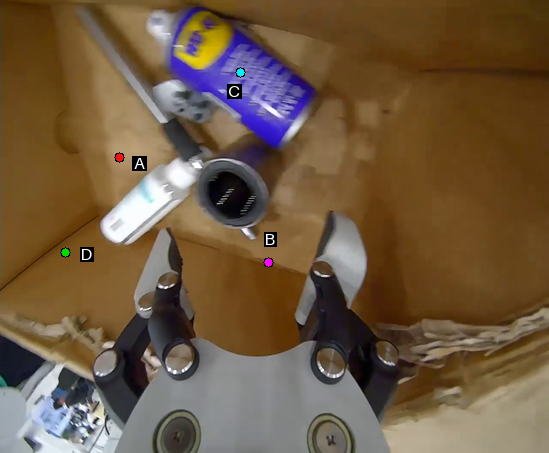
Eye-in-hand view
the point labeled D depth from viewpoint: 21.7 cm
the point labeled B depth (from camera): 25.6 cm
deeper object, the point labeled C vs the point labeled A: the point labeled A
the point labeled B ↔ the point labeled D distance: 22.1 cm
